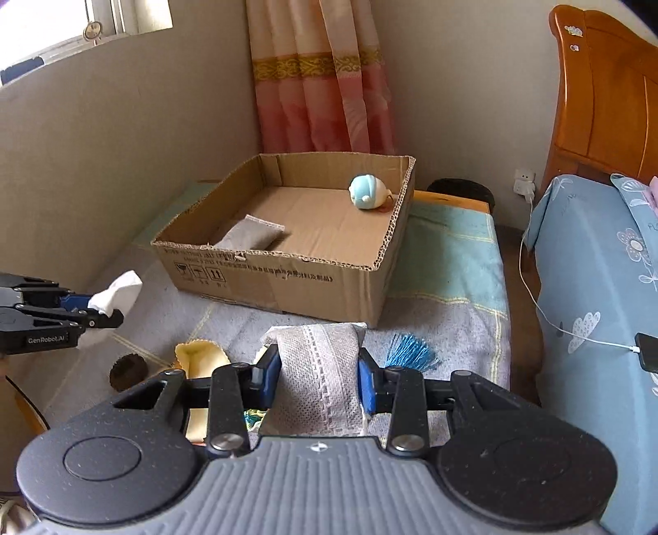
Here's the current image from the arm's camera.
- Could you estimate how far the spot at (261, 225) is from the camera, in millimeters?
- 380 millimeters
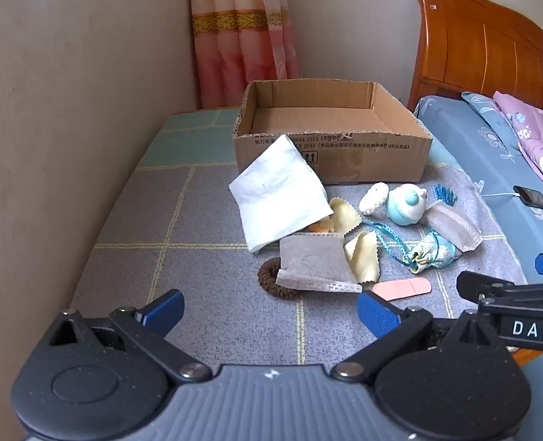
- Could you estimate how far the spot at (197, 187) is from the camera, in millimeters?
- 359 millimeters
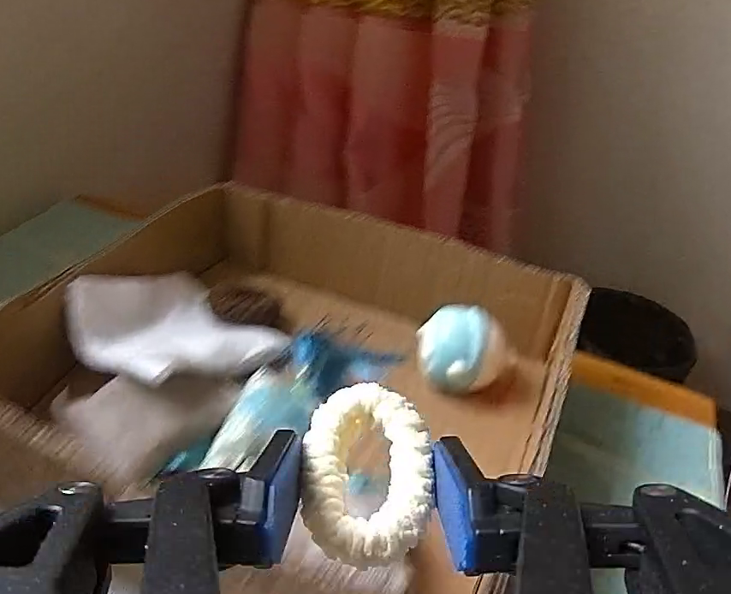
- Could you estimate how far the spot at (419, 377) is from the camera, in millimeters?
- 376 millimeters
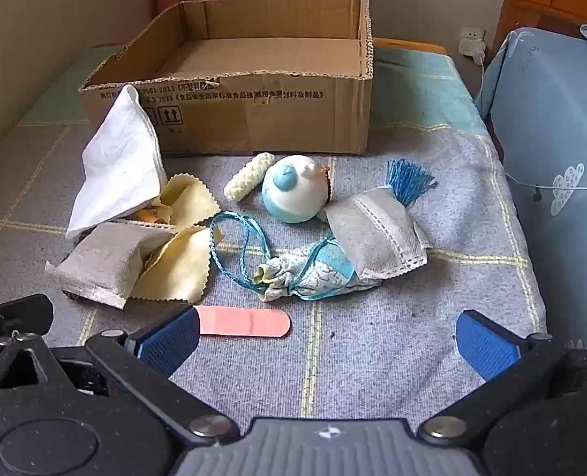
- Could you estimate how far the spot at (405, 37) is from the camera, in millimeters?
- 1170 millimeters
